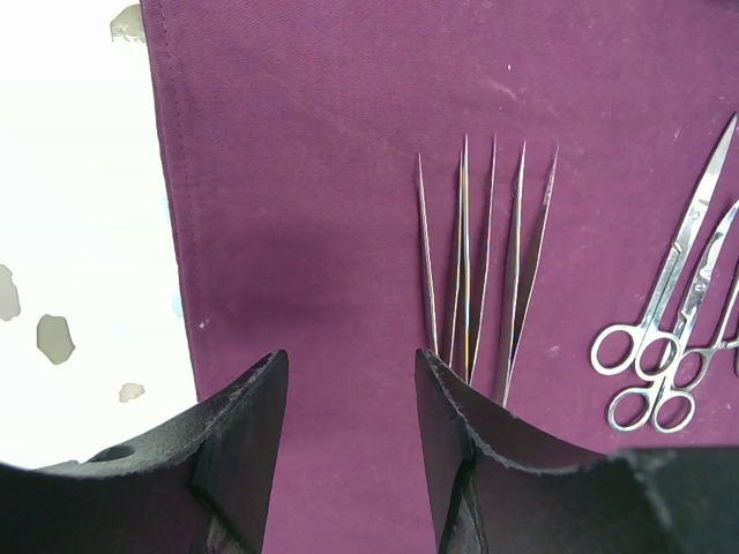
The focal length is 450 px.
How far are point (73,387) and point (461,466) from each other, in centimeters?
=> Approximately 16.9 cm.
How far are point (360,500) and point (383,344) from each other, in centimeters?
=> Approximately 8.9 cm.
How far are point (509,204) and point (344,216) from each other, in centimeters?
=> Approximately 7.2 cm.
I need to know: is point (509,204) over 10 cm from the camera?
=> Yes.
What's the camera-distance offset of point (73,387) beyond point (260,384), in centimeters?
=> Approximately 6.7 cm.
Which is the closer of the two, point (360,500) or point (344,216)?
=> Point (344,216).
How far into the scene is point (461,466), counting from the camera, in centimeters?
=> Approximately 7.7 cm.
